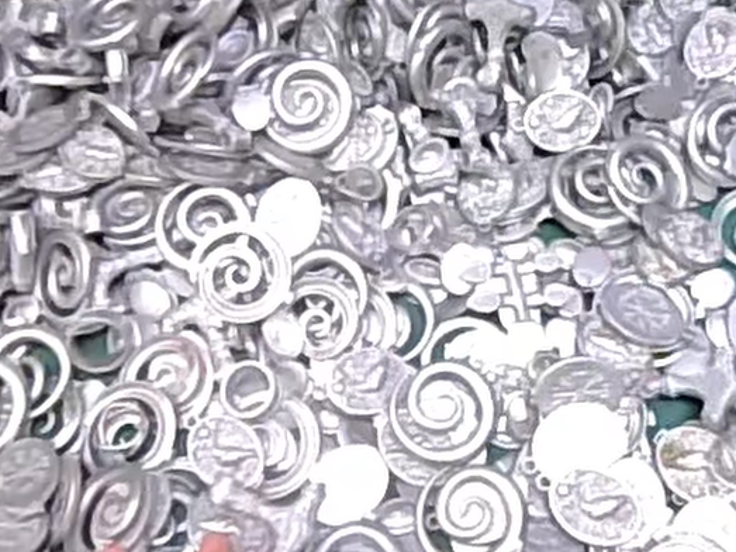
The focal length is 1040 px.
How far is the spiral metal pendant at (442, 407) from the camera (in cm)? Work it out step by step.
Opposite edges: (388, 414), (495, 414)
Real size ≈ 4.0 cm
Size in pixels = 495 - 388 = 107 px
Distance = focal length × real size / size in pixels = 1040 × 4.0 / 107 = 38.9 cm
